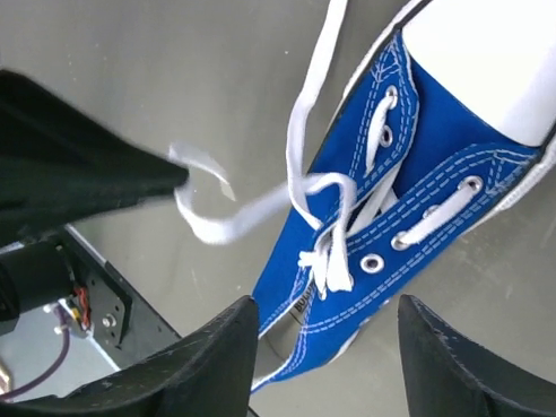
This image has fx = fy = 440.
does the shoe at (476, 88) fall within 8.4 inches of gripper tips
Yep.
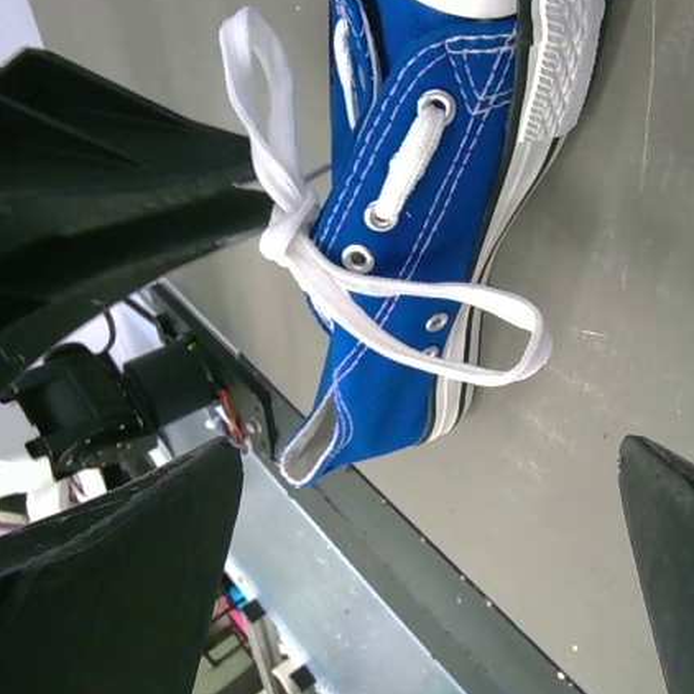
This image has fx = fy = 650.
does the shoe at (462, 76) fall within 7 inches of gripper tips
Yep.
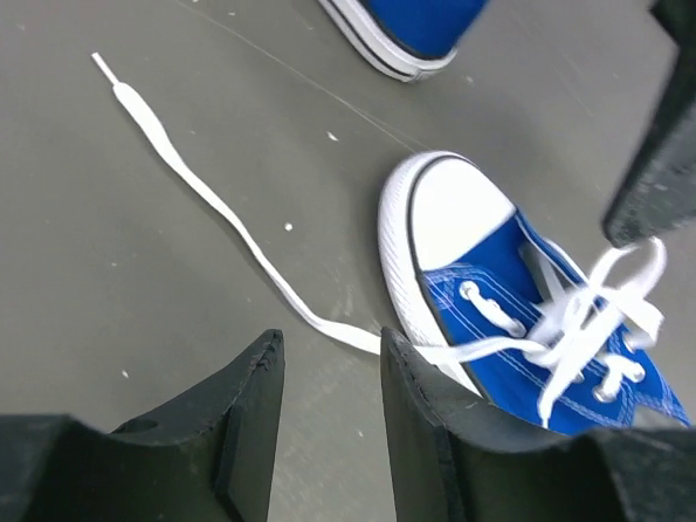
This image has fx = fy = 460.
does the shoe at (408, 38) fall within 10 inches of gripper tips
Yep.
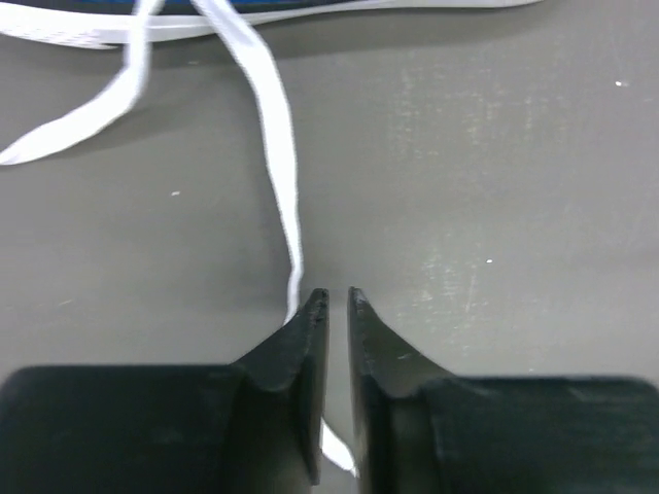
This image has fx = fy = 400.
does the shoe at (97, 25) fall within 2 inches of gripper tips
Nope.
